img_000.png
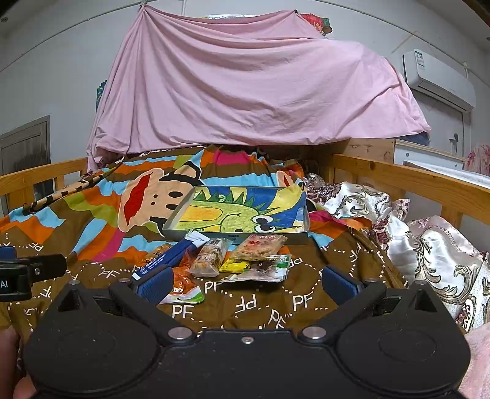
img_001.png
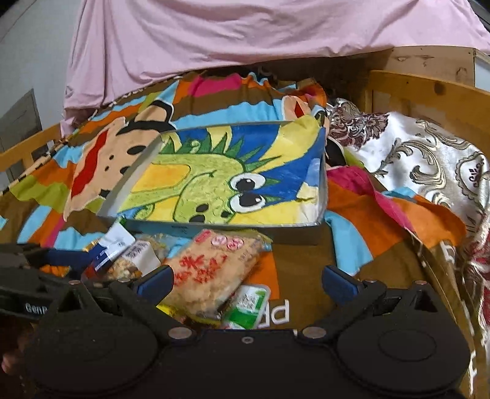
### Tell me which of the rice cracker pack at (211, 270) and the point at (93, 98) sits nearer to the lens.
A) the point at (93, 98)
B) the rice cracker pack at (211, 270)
B) the rice cracker pack at (211, 270)

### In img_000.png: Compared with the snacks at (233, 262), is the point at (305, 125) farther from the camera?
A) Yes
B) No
A) Yes

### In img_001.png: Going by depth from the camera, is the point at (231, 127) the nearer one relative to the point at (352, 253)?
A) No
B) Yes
A) No

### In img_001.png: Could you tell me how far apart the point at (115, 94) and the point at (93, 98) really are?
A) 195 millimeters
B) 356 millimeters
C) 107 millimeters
C) 107 millimeters

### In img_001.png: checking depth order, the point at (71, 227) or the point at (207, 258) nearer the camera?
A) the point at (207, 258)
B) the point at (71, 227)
A) the point at (207, 258)

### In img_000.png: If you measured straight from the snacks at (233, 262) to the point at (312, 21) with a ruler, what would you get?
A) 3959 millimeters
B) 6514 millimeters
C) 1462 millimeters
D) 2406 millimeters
C) 1462 millimeters

